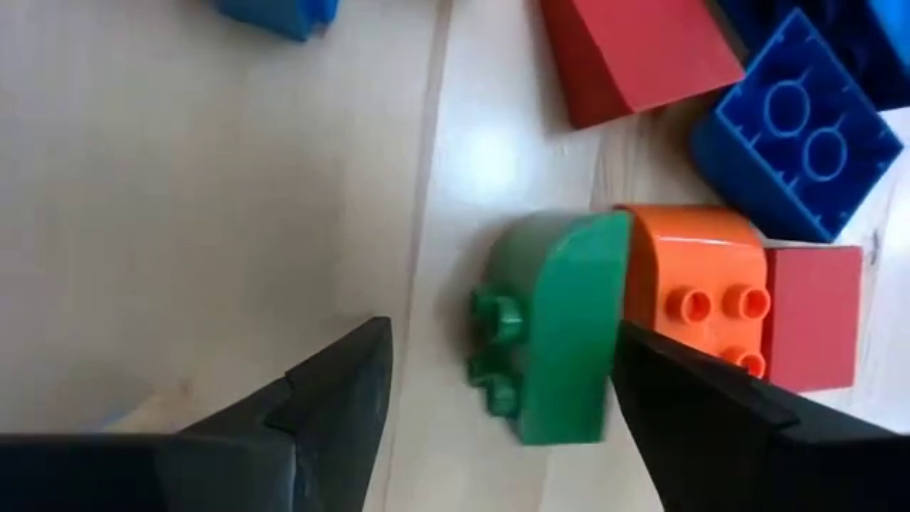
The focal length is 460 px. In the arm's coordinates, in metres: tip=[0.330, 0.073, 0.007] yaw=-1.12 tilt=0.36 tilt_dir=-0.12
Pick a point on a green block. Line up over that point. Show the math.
Green block: at (552, 330)
Going straight down, the gripper lands at: (506, 337)
Offset right in the image ~ 0.004 m
Offset up in the image ~ 0.005 m
Image right, in the arm's axes = (cos(yaw), sin(yaw)) = (cos(-1.12), sin(-1.12)) = (0.436, -0.900)
Image up, in the arm's axes = (-sin(yaw), cos(yaw)) = (0.900, 0.436)
Move = offset right * image right + offset up * image up = 0.004 * (0.436, -0.900) + 0.005 * (0.900, 0.436) = (0.006, -0.001) m
Goal = tip + move = (0.330, 0.073) + (0.006, -0.001) = (0.336, 0.072) m
Length of the move = sqrt(0.006**2 + (-0.001)**2) = 0.006 m
Lined up before moving (within 0.02 m)? 0.006 < 0.02, so yes
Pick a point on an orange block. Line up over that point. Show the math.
Orange block: at (698, 285)
Going straight down, the gripper lands at: (506, 337)
Offset right in the image ~ 0.046 m
Offset up in the image ~ 0.012 m
Image right, in the arm's axes = (cos(yaw), sin(yaw)) = (cos(-1.12), sin(-1.12)) = (0.436, -0.900)
Image up, in the arm's axes = (-sin(yaw), cos(yaw)) = (0.900, 0.436)
Move = offset right * image right + offset up * image up = 0.046 * (0.436, -0.900) + 0.012 * (0.900, 0.436) = (0.031, -0.036) m
Goal = tip + move = (0.330, 0.073) + (0.031, -0.036) = (0.361, 0.037) m
Length of the move = sqrt(0.031**2 + (-0.036)**2) = 0.048 m
Lined up before moving (within 0.02 m)? 0.048 >= 0.02, so no
